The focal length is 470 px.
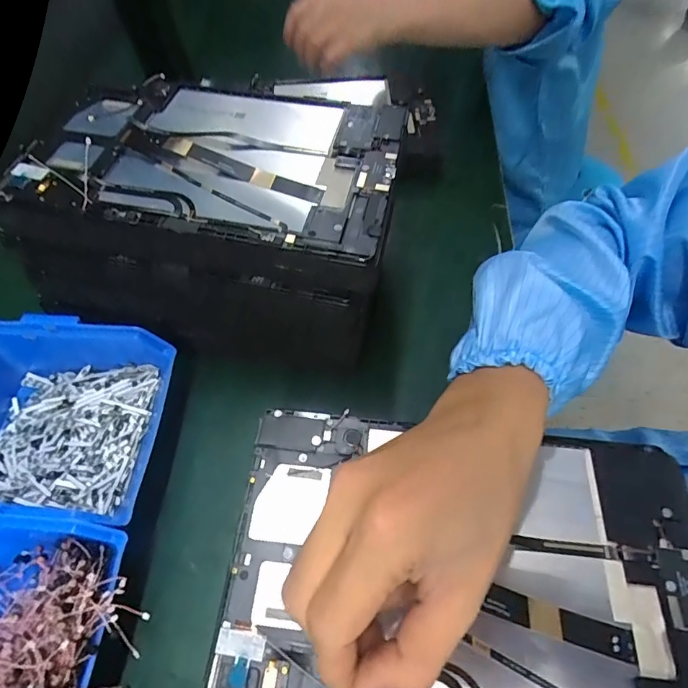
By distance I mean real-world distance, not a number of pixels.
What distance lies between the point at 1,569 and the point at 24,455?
0.07m

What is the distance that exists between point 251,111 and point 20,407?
27.3 cm

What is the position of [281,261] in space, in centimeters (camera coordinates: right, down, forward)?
(-3.6, -4.8, 26.7)

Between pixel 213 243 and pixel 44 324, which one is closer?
pixel 213 243

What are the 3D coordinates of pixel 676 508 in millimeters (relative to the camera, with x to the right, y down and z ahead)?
(181, 89, 257)

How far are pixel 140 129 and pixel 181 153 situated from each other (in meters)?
0.05

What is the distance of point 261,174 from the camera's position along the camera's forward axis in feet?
0.96

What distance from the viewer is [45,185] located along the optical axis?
28.3cm

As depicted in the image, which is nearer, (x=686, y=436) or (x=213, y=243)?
(x=213, y=243)

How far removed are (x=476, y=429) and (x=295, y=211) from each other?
0.515 ft

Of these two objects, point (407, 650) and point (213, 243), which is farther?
point (213, 243)

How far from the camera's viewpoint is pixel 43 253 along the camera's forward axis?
0.30 metres

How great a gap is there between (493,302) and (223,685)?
0.782ft

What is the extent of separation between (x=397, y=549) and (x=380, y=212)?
0.18 meters

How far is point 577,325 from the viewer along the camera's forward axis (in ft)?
0.81

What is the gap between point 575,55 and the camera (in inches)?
21.01

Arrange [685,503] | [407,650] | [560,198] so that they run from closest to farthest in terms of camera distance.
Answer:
[407,650] < [685,503] < [560,198]

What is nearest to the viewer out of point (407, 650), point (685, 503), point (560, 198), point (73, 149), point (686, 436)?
point (407, 650)

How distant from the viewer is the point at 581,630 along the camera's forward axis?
0.23 meters

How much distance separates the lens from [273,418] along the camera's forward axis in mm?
287

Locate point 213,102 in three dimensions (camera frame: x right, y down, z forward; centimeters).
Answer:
(-9.5, -17.6, 33.4)

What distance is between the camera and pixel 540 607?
23.6cm

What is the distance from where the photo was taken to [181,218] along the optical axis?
0.27 m
